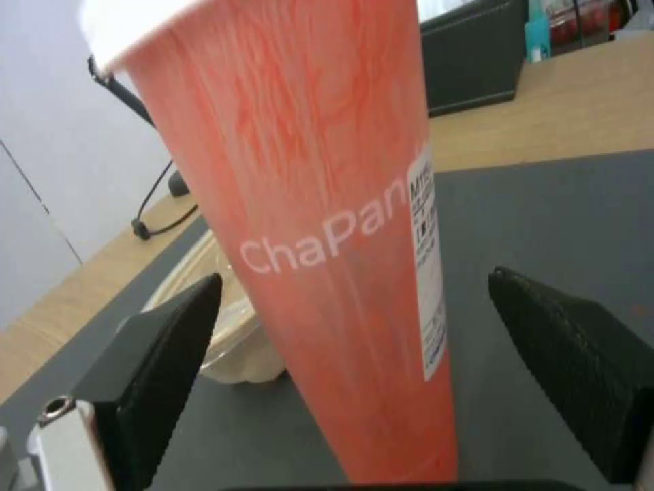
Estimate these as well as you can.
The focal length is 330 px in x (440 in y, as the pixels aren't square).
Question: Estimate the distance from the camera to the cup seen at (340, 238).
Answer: Around 80 mm

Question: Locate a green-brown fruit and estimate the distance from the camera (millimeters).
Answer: Green-brown fruit not visible

